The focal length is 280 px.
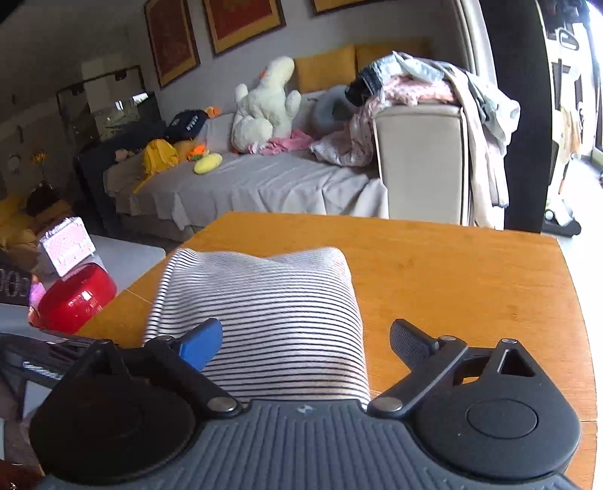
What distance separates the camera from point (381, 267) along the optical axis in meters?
0.310

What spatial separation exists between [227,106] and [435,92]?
176.9 cm

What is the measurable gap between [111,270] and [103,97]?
2573 mm

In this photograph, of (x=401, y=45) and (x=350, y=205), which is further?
(x=401, y=45)

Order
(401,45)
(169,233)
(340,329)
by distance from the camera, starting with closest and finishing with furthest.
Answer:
(340,329) < (401,45) < (169,233)

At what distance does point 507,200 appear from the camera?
839mm

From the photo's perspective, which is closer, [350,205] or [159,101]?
[350,205]

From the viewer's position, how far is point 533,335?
0.179 m

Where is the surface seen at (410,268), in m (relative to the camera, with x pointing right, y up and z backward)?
(0.117, -0.014, -0.296)

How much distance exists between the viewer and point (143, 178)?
1829 mm

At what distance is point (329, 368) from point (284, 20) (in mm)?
1926

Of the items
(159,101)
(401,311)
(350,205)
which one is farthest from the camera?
(159,101)

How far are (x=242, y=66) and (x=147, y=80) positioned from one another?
143.8cm

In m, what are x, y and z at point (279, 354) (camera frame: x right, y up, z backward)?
(-0.015, -0.056, -0.154)

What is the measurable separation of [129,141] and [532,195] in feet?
9.853

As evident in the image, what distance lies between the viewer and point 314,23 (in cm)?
124.0

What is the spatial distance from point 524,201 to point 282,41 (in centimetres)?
163.1

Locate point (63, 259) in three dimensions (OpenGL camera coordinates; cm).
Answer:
(-91.9, -1.5, -78.5)

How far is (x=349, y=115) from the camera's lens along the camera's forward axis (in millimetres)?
1188

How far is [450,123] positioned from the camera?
55.0 centimetres

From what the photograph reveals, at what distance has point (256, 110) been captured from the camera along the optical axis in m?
1.403

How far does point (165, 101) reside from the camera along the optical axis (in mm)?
2266

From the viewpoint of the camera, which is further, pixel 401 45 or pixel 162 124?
pixel 162 124
